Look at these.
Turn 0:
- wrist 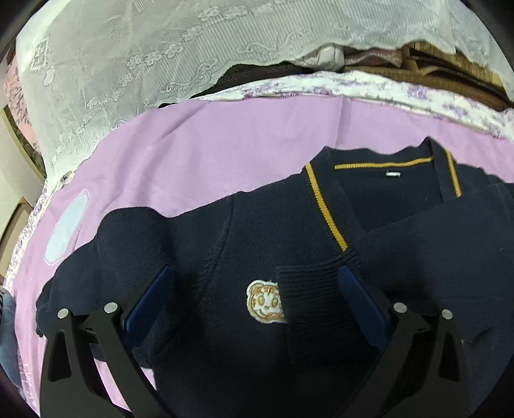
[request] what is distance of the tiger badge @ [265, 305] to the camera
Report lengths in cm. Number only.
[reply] 10.3
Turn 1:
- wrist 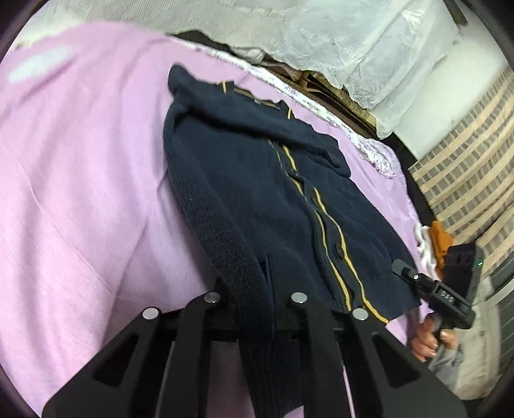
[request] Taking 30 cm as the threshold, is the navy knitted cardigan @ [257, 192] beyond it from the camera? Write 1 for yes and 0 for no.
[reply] 0
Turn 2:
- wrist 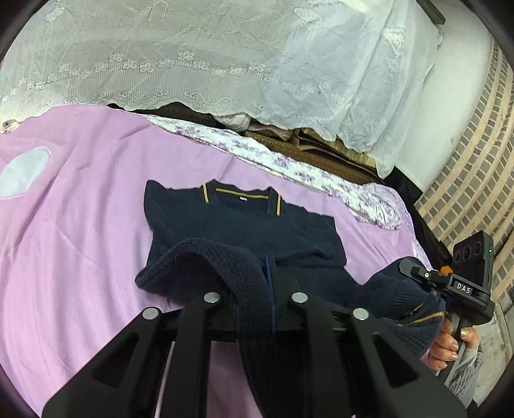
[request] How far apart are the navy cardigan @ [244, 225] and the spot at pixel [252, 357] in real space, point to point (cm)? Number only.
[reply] 24.6
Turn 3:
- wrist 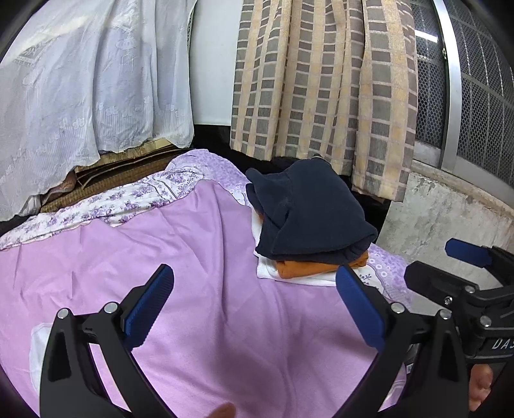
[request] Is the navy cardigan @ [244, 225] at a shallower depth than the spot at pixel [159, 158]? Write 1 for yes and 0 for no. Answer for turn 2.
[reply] 1
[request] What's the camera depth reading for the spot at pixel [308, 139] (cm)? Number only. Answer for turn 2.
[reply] 67.1
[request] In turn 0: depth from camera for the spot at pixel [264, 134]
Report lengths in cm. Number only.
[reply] 21.5
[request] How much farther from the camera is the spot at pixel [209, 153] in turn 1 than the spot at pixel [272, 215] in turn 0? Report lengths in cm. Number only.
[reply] 3.8
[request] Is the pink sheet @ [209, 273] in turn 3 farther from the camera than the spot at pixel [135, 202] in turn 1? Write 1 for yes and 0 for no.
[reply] 1
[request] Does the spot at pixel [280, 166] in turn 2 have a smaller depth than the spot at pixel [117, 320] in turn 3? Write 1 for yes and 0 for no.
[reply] 0
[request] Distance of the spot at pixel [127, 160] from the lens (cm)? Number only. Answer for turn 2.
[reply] 31.0
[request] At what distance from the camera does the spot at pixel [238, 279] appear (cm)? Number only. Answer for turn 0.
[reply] 11.7
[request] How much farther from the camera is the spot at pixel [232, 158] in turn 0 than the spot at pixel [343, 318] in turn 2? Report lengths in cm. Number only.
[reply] 13.9
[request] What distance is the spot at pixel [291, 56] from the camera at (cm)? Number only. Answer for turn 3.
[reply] 48.0
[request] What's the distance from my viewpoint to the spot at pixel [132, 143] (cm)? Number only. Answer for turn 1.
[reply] 14.2
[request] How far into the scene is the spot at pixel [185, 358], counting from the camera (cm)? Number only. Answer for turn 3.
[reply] 17.9
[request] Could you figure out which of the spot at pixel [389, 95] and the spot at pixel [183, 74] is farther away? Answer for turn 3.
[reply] spot at pixel [183, 74]
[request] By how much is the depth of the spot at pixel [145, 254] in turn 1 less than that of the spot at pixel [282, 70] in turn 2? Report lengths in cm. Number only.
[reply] 38.5
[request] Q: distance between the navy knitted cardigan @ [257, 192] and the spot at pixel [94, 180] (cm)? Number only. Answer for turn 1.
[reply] 13.7
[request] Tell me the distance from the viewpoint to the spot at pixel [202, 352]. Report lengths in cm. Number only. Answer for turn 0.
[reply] 8.8
